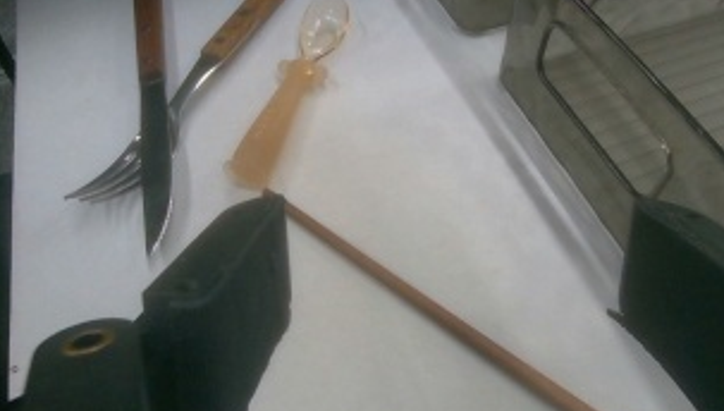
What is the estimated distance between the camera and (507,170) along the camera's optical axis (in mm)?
243

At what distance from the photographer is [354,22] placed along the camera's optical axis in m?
0.308

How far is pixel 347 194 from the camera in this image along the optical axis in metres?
0.240

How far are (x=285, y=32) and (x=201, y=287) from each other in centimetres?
25.9

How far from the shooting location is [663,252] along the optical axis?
84mm

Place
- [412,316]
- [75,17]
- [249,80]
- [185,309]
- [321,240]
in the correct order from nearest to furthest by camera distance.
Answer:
1. [185,309]
2. [412,316]
3. [321,240]
4. [249,80]
5. [75,17]

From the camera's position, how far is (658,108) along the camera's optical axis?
0.551 ft

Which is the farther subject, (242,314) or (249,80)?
(249,80)

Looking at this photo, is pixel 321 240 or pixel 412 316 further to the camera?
pixel 321 240

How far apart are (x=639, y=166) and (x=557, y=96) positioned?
51mm

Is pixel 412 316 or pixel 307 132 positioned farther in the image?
pixel 307 132

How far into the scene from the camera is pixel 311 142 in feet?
0.847

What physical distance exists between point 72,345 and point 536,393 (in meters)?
0.164

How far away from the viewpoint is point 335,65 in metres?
0.288

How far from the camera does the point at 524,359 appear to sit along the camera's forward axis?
19.4cm

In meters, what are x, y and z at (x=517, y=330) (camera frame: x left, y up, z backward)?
(-0.061, -0.049, -0.200)

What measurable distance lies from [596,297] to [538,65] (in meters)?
0.106

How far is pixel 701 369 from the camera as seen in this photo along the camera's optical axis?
2.98 inches

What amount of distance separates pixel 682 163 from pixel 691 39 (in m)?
0.169

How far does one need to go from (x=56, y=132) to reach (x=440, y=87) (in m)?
0.195

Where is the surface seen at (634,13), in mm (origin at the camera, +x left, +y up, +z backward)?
(-153, 108, -275)

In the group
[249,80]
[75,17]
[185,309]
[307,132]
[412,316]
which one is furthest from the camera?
[75,17]

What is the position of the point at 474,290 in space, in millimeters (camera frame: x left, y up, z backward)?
(-47, -35, -211)
